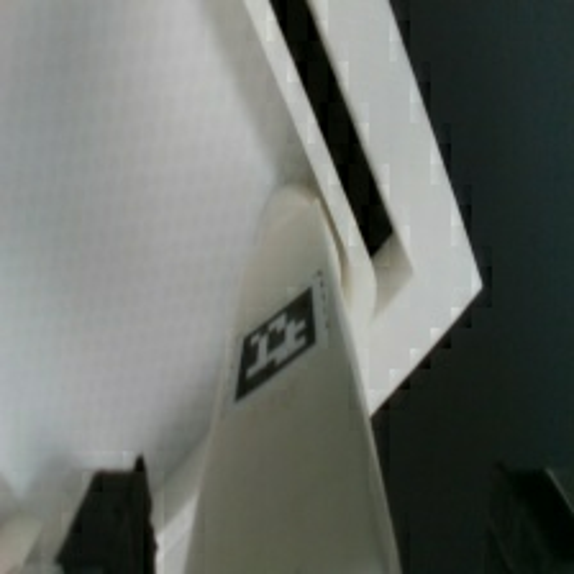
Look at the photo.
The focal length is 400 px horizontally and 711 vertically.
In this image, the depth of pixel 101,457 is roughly 20.0cm.
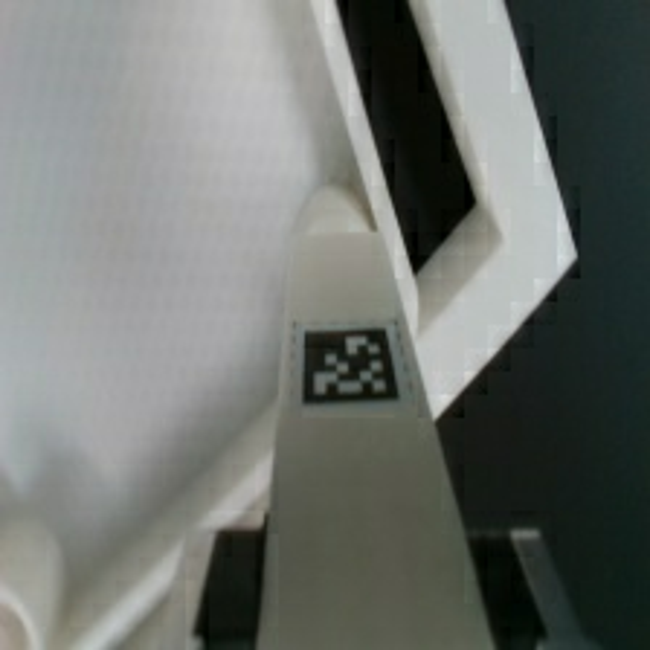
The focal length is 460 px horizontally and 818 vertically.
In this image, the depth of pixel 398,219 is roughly 18.6cm.
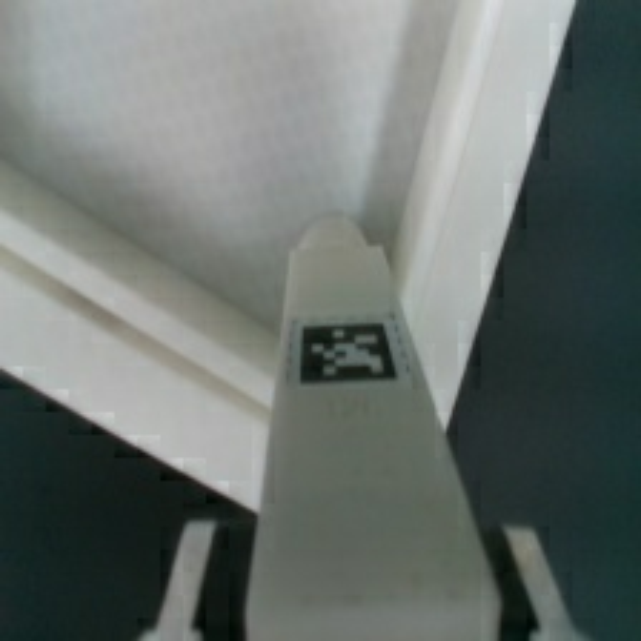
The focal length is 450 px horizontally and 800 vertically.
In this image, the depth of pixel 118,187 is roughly 16.9cm.
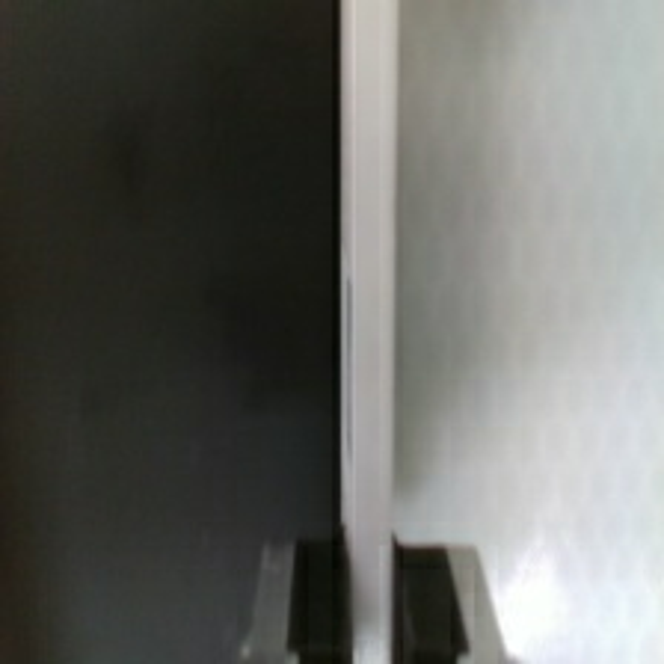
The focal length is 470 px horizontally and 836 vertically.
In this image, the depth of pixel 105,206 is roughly 12.0cm.
